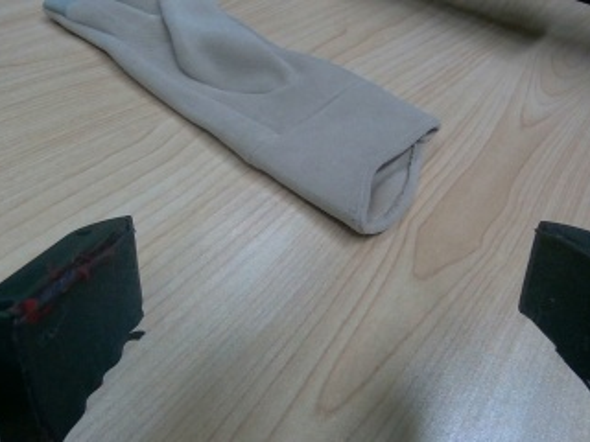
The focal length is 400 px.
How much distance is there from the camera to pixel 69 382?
0.06 metres

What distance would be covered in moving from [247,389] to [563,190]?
16.5cm

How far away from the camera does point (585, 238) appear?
77mm

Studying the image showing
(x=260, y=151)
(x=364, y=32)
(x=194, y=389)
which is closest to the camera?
(x=194, y=389)

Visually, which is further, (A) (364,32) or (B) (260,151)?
(A) (364,32)

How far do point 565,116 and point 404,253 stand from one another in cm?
15.1

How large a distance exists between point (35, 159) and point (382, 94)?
16.6 centimetres

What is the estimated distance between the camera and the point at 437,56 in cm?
25.8

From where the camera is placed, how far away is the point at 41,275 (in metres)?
0.06

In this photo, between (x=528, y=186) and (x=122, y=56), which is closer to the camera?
(x=528, y=186)

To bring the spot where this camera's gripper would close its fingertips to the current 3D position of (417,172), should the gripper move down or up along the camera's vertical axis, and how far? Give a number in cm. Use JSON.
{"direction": "up", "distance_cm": 2.9}

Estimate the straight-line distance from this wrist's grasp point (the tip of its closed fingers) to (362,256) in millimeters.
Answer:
37

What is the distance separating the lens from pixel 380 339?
12.6 cm

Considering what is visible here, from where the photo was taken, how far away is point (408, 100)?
22.0cm

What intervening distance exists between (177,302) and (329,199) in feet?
0.22

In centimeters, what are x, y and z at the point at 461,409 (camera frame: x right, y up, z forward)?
(4.8, -5.4, 11.4)

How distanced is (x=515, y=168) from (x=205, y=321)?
0.520 ft

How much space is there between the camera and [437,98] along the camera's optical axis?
0.737 feet

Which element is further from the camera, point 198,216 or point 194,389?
point 198,216

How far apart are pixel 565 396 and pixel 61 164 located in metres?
0.20

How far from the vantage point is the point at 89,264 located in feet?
0.22

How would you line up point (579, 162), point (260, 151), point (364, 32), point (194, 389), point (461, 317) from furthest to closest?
point (364, 32) > point (579, 162) > point (260, 151) > point (461, 317) > point (194, 389)

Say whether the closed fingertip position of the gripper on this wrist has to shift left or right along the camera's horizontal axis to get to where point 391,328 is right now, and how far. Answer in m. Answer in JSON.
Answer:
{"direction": "right", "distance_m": 0.022}

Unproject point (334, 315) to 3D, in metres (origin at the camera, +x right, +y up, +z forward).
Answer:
(0.013, -0.031, 0.130)

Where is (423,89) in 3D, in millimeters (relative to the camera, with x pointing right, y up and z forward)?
(73, 76, 229)

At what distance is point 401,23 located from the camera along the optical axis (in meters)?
0.29

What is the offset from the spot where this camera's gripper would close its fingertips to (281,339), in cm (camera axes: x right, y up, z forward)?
(-1.3, -2.9, 1.0)
